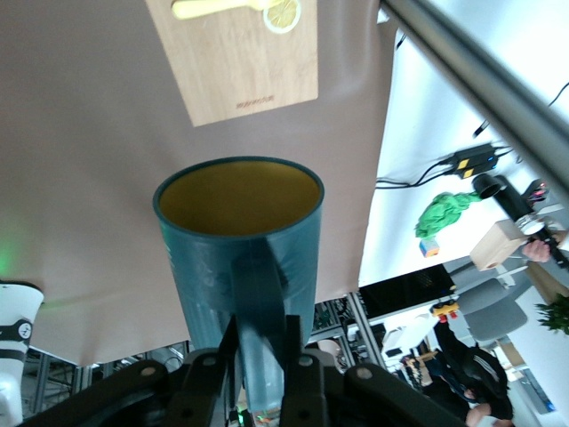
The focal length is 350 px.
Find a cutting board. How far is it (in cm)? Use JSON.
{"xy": [236, 68], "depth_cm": 55.9}
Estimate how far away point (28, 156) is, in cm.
60.4
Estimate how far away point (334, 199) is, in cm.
94.5
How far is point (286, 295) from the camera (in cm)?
15.2
